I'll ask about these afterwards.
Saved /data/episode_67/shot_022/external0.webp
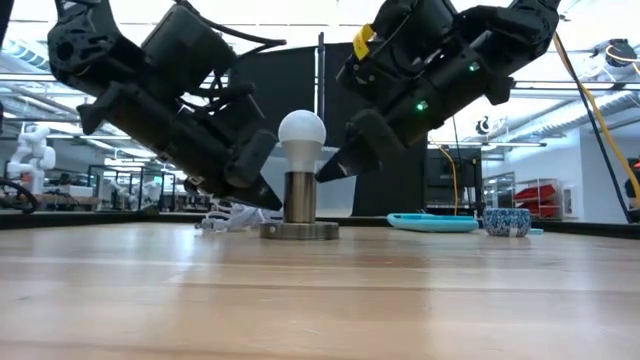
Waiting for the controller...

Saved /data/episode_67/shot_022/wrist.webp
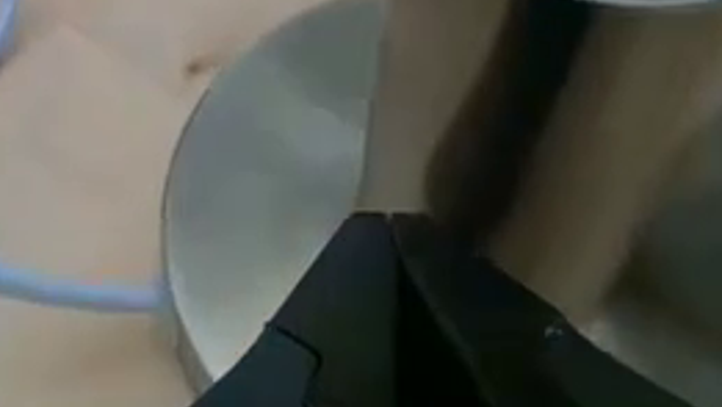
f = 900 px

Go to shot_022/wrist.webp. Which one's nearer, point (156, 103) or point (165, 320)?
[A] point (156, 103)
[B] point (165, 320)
B

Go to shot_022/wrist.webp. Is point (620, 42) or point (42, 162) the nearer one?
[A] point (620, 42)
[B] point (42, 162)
A

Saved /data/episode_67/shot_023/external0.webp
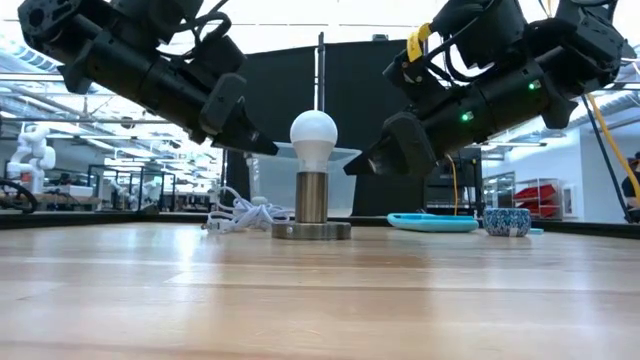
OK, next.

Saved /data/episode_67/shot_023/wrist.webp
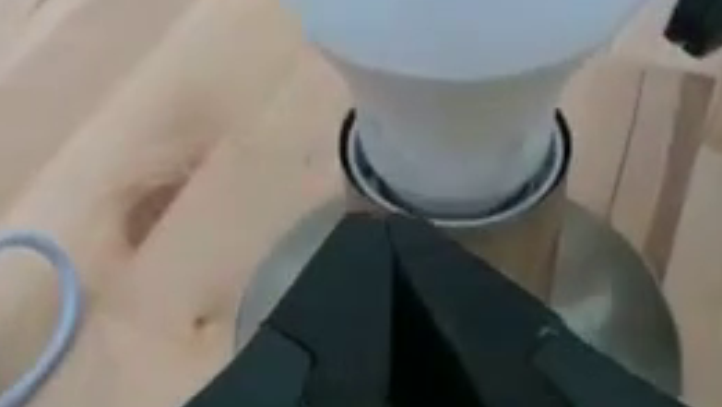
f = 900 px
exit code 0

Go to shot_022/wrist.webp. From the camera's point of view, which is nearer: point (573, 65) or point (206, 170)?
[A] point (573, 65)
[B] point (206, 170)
A

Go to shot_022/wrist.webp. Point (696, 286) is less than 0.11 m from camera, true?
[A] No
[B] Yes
A

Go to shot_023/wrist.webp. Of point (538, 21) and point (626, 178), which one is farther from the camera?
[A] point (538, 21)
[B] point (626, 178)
B

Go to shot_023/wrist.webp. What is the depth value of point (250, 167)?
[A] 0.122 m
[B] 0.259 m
B

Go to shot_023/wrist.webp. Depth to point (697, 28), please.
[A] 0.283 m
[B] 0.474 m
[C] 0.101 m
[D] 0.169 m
D

